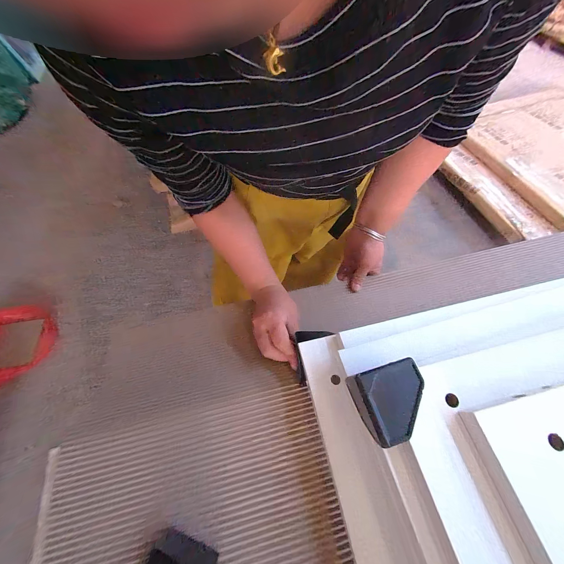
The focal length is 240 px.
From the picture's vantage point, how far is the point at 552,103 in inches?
61.05

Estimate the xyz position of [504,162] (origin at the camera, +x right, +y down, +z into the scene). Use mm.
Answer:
(1317, -708, 1407)

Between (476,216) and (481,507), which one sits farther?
(476,216)

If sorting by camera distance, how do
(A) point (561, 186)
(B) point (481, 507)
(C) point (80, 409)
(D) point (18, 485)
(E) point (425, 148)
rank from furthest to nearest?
(A) point (561, 186)
(C) point (80, 409)
(D) point (18, 485)
(E) point (425, 148)
(B) point (481, 507)

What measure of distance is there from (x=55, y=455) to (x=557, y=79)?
9.648 ft

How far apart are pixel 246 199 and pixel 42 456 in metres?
1.31

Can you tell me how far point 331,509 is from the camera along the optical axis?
9.94 inches

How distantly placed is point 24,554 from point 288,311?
4.107 feet

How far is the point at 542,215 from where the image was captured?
1218 mm

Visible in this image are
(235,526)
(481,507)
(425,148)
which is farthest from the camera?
(425,148)

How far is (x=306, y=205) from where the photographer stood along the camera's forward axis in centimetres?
47.2

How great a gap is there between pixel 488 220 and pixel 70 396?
2211 mm

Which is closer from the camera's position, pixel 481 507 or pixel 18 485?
pixel 481 507

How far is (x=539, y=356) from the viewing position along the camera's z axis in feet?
0.78

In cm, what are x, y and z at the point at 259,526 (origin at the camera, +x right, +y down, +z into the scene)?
(-2.4, 26.4, 25.6)

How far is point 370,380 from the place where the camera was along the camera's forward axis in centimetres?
23.4

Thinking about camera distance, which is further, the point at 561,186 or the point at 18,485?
the point at 561,186

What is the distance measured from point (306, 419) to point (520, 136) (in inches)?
81.87

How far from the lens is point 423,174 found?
1.178ft

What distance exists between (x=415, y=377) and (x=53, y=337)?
1442 mm

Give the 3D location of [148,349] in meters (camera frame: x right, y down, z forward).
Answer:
(-0.677, 0.342, 1.202)

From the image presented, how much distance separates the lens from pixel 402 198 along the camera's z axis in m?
0.40

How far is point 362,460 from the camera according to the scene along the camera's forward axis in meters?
0.25
